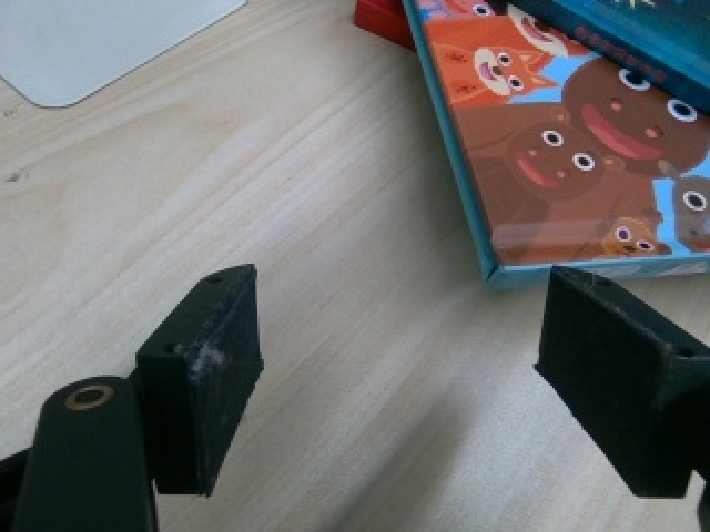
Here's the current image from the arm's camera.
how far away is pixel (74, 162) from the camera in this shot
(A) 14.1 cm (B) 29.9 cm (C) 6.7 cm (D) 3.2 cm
(A) 14.1 cm
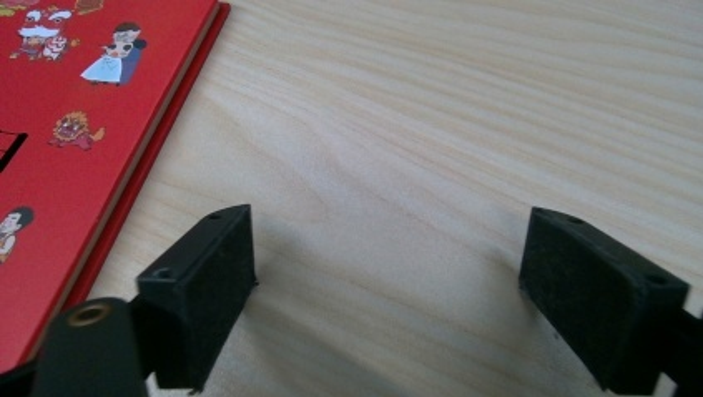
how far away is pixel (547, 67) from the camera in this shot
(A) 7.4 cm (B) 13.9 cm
(B) 13.9 cm
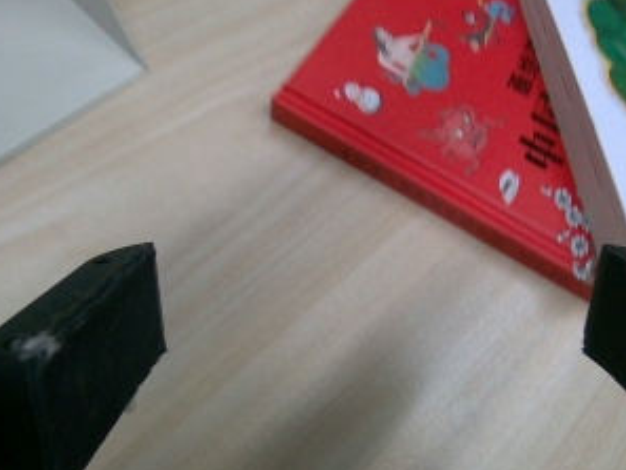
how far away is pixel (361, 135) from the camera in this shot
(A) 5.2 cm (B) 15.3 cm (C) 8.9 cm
(B) 15.3 cm
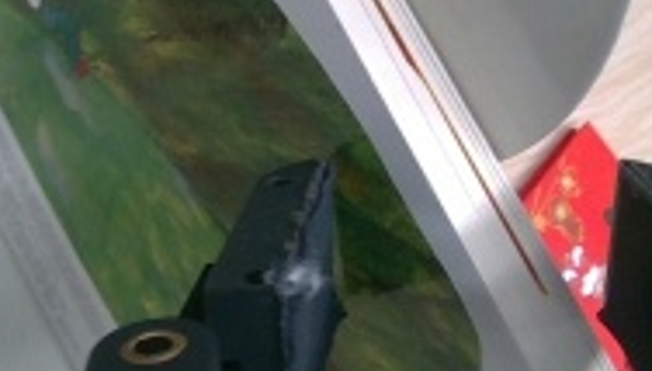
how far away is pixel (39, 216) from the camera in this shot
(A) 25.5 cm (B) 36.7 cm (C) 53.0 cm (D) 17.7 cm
(D) 17.7 cm
